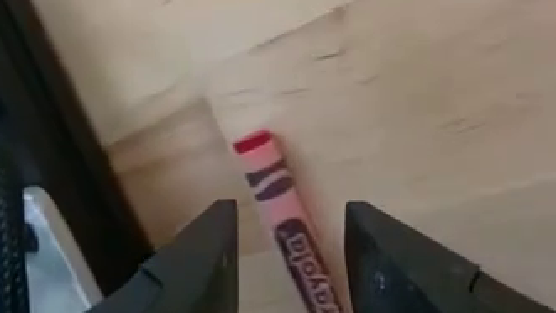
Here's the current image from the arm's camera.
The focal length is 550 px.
measured distance the spot at pixel [464, 142] to the red crayon at [301, 275]: 5 centimetres
depth of the spot at pixel [555, 174]: 10 centimetres
lens-to-spot at pixel [32, 254] distance: 12 centimetres
distance from camera to the spot at pixel [269, 79]: 11 centimetres
farther from camera (the red crayon at [301, 275] vs the spot at pixel [464, 142]): the red crayon at [301, 275]
the spot at pixel [89, 110] depth (from camera): 13 centimetres
